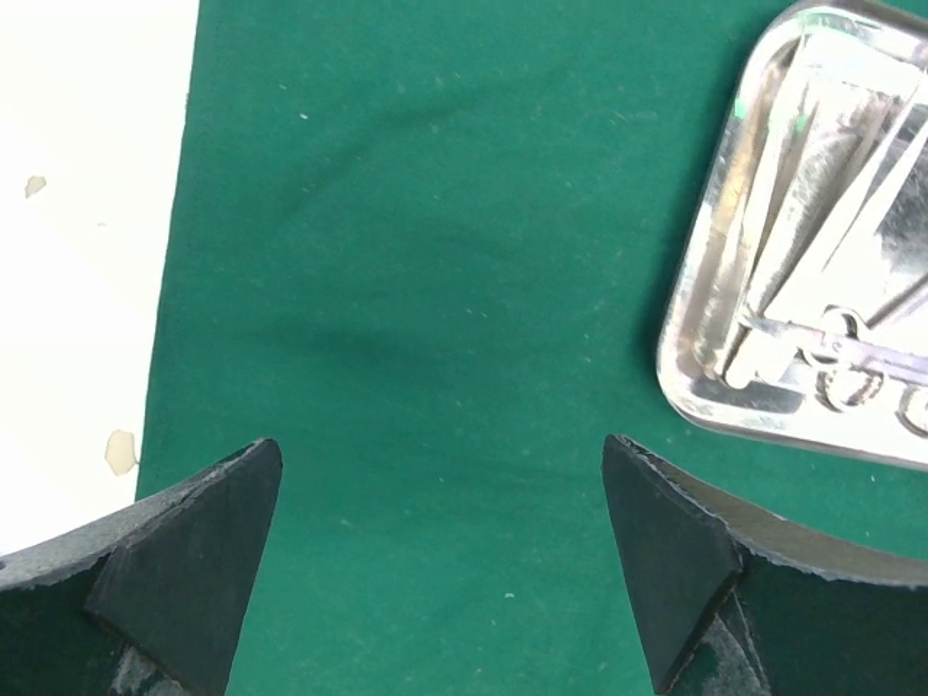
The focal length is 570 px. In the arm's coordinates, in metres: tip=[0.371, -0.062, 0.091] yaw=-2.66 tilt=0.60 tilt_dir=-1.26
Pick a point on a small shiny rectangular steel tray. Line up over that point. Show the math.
Small shiny rectangular steel tray: at (793, 340)
Where the gripper would land: (428, 370)
Gap right in the picture ≈ 0.151 m
Gap up in the picture ≈ 0.009 m
Picture right, in the arm's axes = (cos(yaw), sin(yaw)) = (cos(-2.66), sin(-2.66)) = (-0.886, -0.463)
Picture up, in the arm's axes = (-sin(yaw), cos(yaw)) = (0.463, -0.886)
Move = gap right · picture right + gap up · picture up = 0.151 · (-0.886, -0.463) + 0.009 · (0.463, -0.886) = (-0.130, -0.078) m
Goal = tip + move = (0.371, -0.062) + (-0.130, -0.078) = (0.241, -0.140) m
Distance to move = √((-0.130)² + (-0.078)²) = 0.152 m
Lined up to begin with (within 0.02 m)? 0.152 ≥ 0.02, so no
